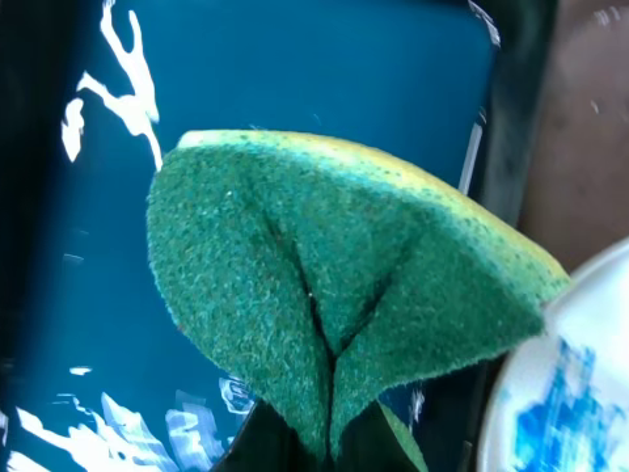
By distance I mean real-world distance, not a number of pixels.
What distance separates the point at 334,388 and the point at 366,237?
0.03 meters

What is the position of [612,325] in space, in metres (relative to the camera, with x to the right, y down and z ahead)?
(0.123, 0.037, 0.173)

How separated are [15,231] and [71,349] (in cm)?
5.4

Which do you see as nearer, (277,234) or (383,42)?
(277,234)

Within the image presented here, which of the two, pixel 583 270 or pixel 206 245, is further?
pixel 583 270

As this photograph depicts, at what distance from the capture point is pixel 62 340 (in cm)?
18.0

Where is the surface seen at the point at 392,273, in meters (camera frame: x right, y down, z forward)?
(0.014, 0.007, 0.074)

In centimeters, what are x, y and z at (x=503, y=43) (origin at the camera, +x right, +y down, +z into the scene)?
(7.4, -7.5, 16.4)

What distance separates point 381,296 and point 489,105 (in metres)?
0.13

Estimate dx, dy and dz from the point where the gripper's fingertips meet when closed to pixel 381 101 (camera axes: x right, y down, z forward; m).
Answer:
(0.028, -0.089, 0.080)

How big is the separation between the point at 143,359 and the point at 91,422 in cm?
3.5

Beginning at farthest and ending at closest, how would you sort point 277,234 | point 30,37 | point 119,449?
point 119,449 → point 30,37 → point 277,234

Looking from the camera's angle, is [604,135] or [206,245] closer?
[206,245]

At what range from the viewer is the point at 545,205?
0.18 meters

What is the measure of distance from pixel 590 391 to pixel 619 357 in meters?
0.02

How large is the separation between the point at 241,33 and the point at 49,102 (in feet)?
0.27

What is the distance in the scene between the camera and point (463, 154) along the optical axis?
0.17m

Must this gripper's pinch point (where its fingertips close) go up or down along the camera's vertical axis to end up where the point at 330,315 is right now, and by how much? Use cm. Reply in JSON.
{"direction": "up", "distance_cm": 1.9}

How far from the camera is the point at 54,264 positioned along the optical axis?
0.18 m

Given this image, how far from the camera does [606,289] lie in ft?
0.56

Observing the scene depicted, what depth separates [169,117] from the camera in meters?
0.18

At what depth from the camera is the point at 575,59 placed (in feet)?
0.57

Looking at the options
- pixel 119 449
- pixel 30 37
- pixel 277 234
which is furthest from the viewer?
pixel 119 449

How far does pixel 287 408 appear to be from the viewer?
0.237ft

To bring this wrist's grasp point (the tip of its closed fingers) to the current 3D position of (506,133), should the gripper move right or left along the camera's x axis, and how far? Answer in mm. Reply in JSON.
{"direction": "right", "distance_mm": 72}

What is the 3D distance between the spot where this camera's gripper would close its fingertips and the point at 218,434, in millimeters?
104

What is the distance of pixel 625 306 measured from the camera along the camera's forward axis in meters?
0.17
